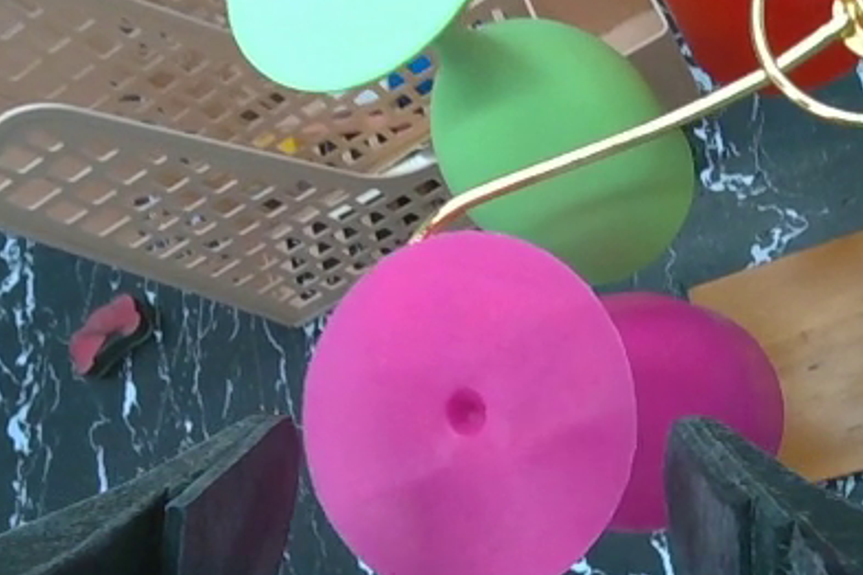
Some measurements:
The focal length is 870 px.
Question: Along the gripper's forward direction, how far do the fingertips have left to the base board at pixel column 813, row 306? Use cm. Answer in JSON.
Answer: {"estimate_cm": 21}

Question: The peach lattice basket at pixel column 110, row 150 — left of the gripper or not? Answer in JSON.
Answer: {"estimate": true}

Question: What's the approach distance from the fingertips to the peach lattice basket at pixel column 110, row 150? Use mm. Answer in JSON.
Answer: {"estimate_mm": 234}

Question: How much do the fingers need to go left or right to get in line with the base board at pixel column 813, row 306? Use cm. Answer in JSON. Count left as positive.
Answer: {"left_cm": -16}

